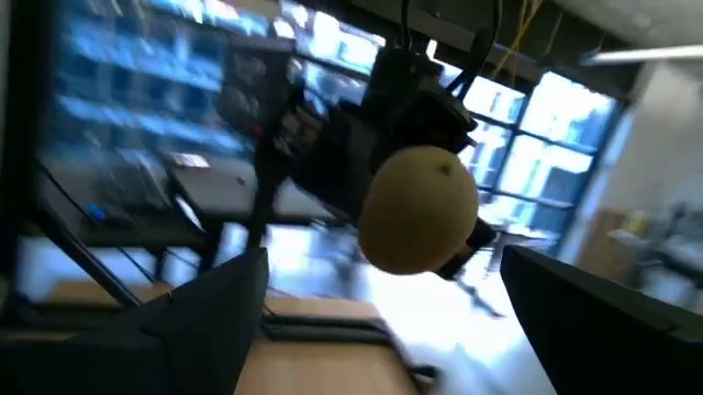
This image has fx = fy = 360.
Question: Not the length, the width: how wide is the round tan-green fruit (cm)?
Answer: 4.7

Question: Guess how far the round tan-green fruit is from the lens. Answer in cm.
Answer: 14.4

